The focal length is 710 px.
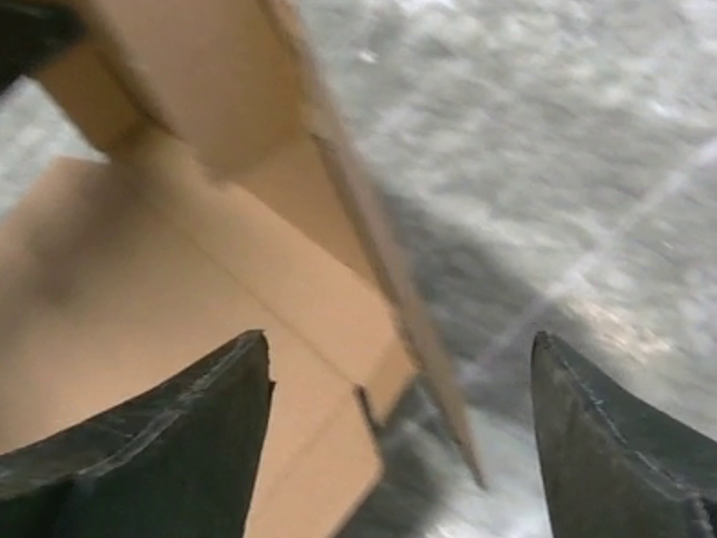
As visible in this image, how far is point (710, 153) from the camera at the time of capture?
0.23 meters

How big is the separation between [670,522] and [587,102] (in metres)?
0.22

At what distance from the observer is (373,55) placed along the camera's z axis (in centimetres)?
31.0

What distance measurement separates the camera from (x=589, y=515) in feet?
0.30

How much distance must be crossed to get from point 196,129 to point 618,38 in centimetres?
17.7

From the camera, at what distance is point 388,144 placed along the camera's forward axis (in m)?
0.29

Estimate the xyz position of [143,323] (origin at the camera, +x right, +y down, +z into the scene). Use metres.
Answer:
(-0.085, 0.022, 0.294)

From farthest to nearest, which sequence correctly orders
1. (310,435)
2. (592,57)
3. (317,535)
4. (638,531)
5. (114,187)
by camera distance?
(114,187)
(592,57)
(310,435)
(317,535)
(638,531)

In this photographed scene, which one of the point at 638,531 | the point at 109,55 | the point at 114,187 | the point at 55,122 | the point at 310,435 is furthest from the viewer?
the point at 55,122

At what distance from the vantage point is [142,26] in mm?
131

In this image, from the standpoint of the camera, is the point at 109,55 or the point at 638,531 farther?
the point at 109,55

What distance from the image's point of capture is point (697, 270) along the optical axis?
0.22 metres

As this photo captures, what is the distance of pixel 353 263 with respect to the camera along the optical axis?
247 millimetres

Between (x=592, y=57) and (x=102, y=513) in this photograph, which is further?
(x=592, y=57)

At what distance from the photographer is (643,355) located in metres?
0.22

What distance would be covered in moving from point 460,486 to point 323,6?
22.5 centimetres

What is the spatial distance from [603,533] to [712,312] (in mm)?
151

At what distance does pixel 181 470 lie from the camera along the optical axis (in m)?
0.10

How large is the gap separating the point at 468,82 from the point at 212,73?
16.0cm

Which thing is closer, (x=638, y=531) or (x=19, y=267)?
(x=638, y=531)

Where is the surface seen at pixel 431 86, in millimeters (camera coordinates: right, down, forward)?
(30, -75, 290)

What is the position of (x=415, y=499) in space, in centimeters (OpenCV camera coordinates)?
(1.9, 7.7, 24.0)

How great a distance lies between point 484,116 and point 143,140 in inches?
6.31
